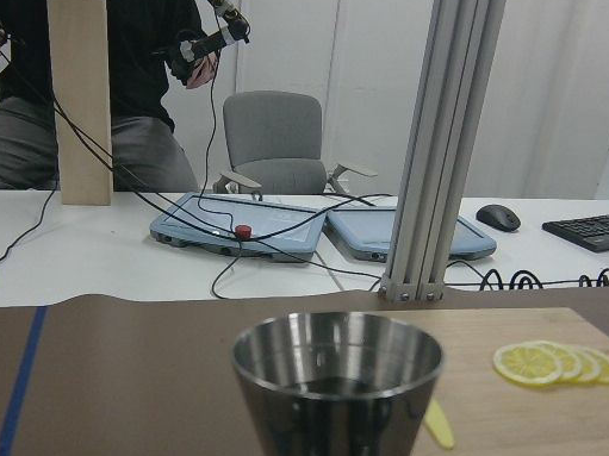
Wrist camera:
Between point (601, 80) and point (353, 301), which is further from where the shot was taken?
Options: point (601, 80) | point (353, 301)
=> point (601, 80)
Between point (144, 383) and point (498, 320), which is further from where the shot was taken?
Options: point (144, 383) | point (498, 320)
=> point (498, 320)
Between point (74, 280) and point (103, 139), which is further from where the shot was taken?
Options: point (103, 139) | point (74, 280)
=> point (103, 139)
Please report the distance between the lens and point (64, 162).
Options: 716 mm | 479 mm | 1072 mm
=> 1072 mm
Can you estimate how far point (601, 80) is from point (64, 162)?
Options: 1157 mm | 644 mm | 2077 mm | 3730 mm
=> 2077 mm
